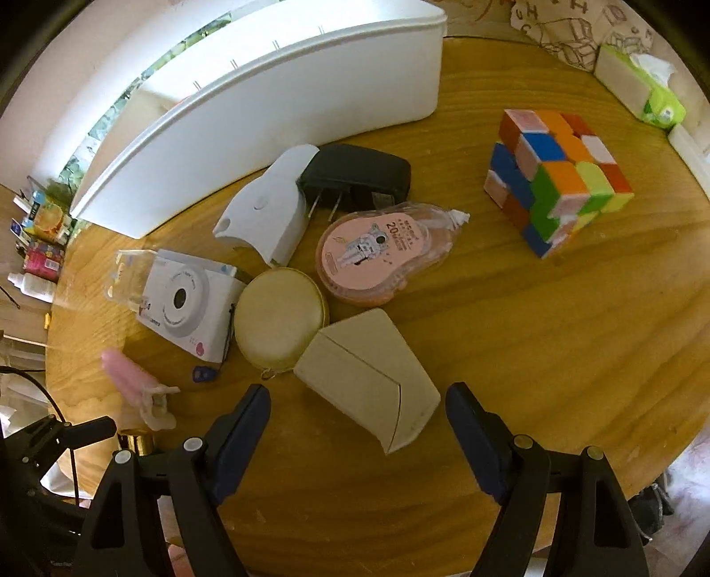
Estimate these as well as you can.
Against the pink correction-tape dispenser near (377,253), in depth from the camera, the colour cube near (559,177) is closer.
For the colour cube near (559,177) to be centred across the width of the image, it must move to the left.
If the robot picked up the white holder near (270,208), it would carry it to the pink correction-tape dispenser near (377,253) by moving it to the right in the frame.
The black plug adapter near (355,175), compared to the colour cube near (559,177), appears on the left side in the image.
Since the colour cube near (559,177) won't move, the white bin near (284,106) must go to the right in the image to meet it.
